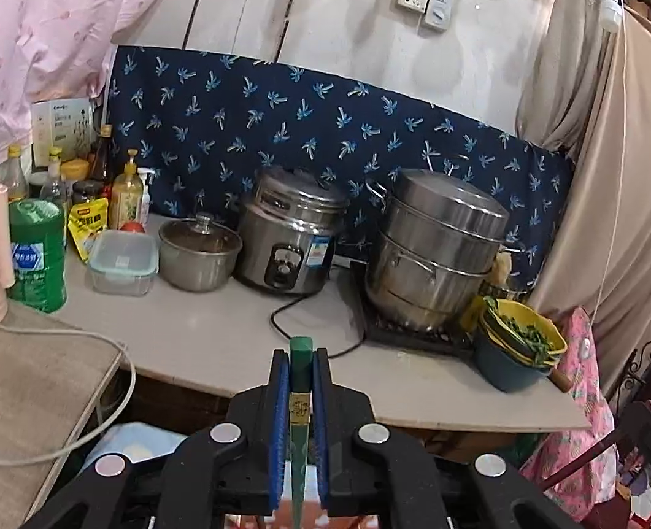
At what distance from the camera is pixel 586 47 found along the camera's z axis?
2.772 feet

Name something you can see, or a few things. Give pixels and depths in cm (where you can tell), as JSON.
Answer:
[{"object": "small lidded pot", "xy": [198, 247], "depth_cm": 75.2}, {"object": "green jar", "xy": [38, 256], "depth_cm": 49.4}, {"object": "rice cooker", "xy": [293, 232], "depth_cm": 79.9}, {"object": "counter", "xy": [213, 336], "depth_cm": 67.6}, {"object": "green chopstick", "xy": [297, 453]}, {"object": "steel steamer pot", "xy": [434, 244], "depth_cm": 73.9}]

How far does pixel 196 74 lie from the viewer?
89.1 centimetres

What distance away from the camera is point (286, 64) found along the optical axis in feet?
2.94

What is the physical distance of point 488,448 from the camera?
873 millimetres

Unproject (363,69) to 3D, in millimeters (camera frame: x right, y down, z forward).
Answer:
(121, -581, 1016)

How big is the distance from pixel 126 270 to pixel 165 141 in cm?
50.2

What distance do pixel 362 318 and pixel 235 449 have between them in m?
0.79

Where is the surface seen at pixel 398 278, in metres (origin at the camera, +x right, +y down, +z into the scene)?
(0.155, 0.029, 0.792)

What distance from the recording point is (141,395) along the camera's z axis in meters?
0.64

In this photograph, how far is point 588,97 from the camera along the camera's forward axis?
2.927 ft

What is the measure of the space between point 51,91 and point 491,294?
126.0 cm

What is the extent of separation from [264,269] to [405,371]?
0.38 m

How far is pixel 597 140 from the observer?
88.4 cm

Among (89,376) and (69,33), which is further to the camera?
(69,33)

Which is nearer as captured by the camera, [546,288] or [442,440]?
[442,440]

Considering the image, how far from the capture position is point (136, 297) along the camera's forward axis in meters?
0.70

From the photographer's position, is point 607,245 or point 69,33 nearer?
point 69,33
